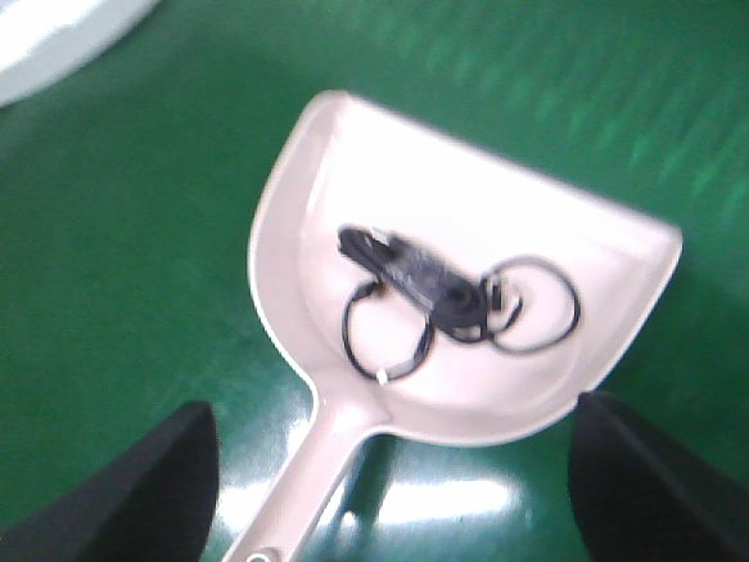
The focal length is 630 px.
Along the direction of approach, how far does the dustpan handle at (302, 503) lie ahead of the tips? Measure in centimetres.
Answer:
15 cm
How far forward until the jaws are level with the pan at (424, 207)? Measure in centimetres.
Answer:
29 cm
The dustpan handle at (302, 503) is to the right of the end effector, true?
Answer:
No
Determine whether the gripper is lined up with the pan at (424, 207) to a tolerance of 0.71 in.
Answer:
No
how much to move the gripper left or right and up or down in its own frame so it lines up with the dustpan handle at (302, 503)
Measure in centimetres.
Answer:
Left by 4 cm / down by 14 cm
